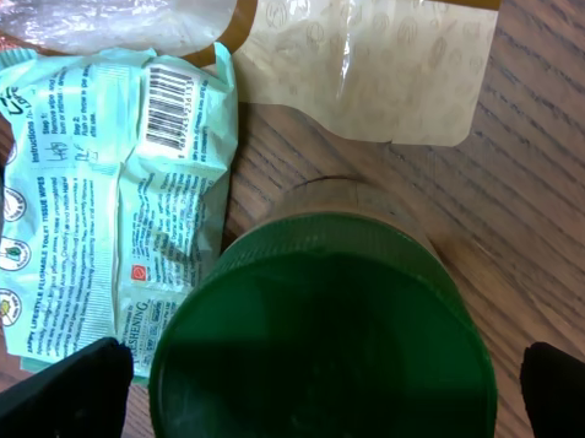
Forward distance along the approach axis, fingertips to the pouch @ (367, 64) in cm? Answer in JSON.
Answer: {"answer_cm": 6}
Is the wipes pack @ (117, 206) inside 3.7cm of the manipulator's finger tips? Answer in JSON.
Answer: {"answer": false}
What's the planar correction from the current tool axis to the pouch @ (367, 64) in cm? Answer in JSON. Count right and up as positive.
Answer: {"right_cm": 1, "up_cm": 6}
